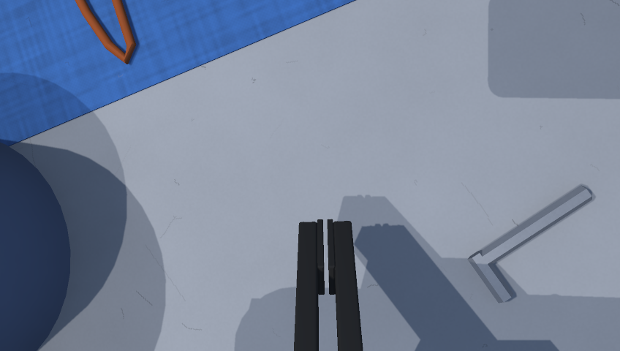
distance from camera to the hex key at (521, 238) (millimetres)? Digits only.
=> 142
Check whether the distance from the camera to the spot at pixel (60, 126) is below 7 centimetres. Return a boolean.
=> false
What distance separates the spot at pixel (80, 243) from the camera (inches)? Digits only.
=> 6.6
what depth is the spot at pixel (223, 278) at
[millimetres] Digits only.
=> 160
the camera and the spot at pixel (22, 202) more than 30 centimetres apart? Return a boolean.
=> false
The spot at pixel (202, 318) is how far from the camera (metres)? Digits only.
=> 0.160
